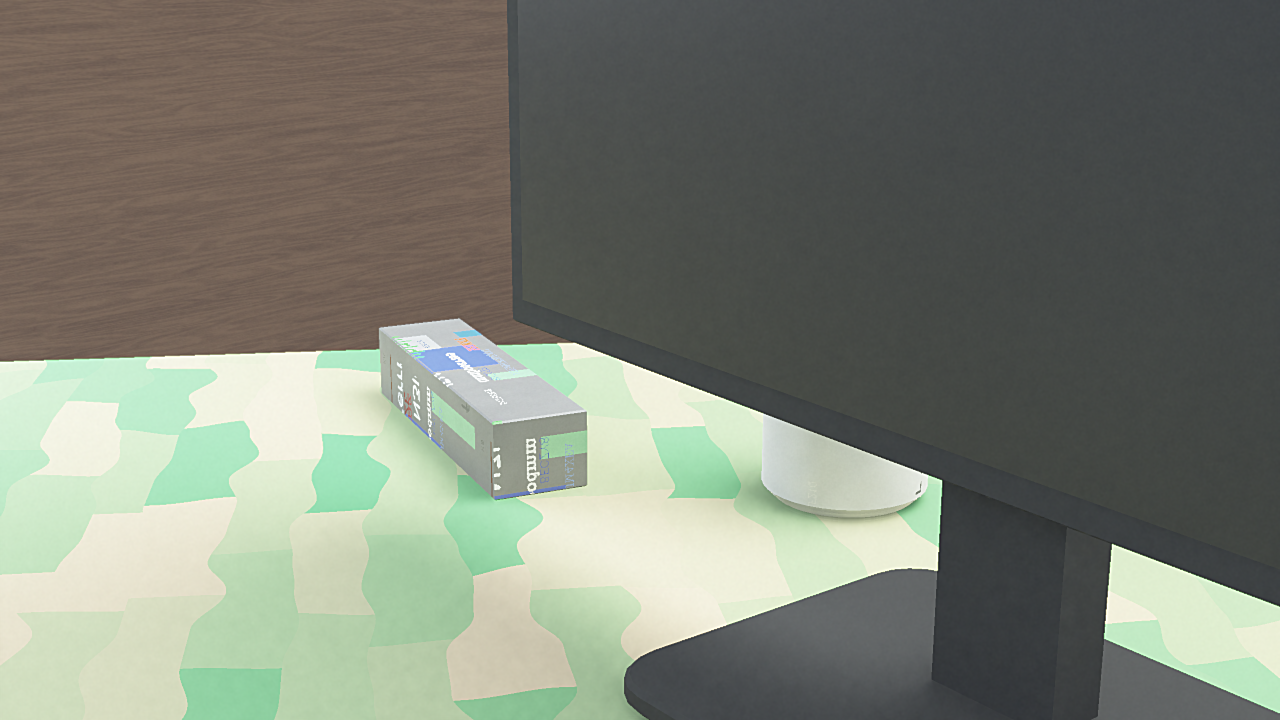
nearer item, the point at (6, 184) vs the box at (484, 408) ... box at (484, 408)
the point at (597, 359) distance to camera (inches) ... 42.0
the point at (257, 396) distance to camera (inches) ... 39.2
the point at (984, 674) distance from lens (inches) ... 24.4
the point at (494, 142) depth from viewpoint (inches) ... 144.1
